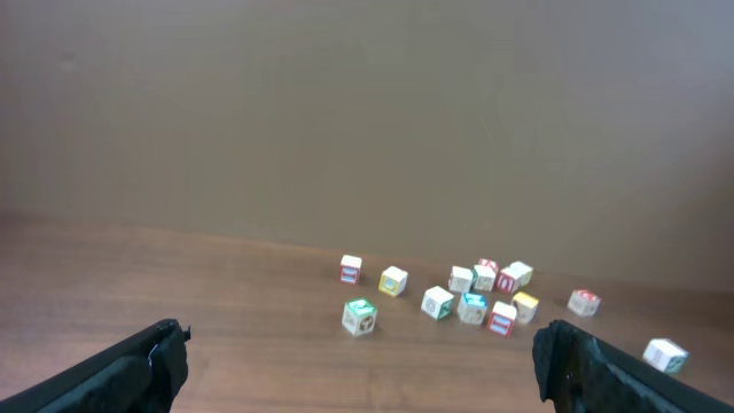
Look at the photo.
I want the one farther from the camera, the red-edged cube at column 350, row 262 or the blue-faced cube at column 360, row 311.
the red-edged cube
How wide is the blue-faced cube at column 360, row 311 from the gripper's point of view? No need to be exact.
~4 cm
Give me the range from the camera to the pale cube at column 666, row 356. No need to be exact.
~49 cm
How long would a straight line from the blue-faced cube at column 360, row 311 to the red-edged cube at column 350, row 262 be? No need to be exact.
~12 cm
